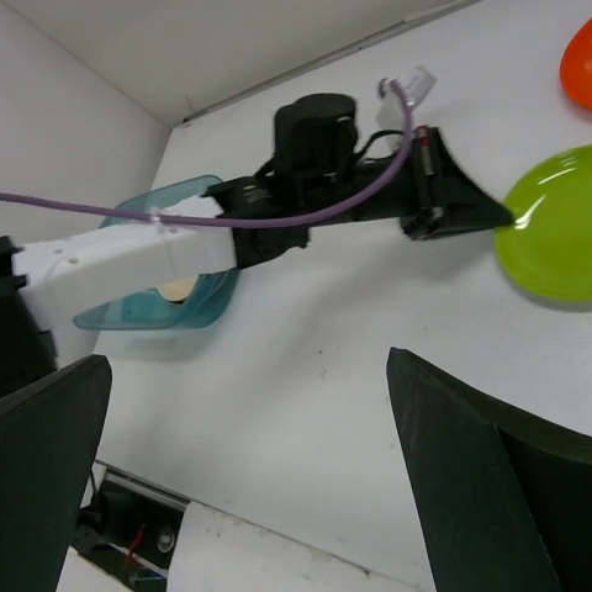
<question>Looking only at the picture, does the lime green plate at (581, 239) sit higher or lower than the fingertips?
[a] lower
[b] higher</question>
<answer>b</answer>
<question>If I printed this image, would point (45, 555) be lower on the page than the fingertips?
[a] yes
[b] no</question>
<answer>a</answer>
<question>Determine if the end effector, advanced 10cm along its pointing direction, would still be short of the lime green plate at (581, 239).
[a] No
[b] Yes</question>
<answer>b</answer>
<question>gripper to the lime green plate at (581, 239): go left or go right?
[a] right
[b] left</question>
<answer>a</answer>
